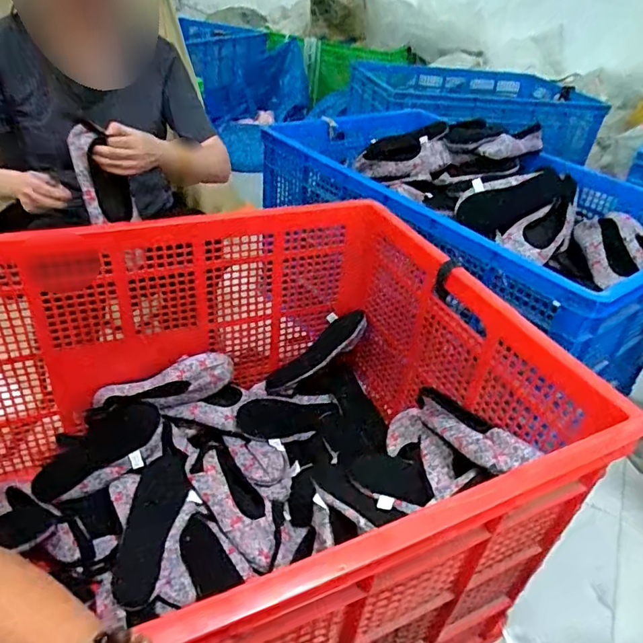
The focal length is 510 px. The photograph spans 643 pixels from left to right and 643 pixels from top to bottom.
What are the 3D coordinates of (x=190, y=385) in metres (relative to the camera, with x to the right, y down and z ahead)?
(-0.256, 0.125, 0.996)

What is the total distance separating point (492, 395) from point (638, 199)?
46.17 inches

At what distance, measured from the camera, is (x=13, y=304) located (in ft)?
2.75

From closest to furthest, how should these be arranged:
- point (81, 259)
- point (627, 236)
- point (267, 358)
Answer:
point (81, 259) → point (267, 358) → point (627, 236)

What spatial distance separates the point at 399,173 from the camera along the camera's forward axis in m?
1.40

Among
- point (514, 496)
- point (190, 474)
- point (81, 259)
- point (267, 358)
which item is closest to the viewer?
point (514, 496)

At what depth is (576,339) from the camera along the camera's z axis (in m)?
0.90

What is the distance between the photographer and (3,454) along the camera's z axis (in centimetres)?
97.4

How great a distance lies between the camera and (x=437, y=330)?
3.032ft

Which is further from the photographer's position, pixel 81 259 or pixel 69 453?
pixel 69 453

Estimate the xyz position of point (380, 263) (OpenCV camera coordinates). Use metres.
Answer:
(0.127, -0.125, 1.101)

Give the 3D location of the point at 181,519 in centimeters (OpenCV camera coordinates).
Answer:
(-24.3, 34.3, 88.6)

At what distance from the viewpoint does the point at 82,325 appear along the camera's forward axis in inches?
36.14

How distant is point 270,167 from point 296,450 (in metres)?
0.78

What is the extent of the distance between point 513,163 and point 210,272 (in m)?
0.96

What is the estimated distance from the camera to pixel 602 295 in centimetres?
85.8

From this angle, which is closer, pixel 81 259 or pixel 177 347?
pixel 81 259

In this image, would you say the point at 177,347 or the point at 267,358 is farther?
the point at 267,358

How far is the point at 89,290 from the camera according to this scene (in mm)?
881

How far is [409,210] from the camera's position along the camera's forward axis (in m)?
1.24

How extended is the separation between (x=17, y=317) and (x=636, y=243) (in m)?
1.44

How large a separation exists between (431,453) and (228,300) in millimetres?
489

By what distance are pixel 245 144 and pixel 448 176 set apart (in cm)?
158.7
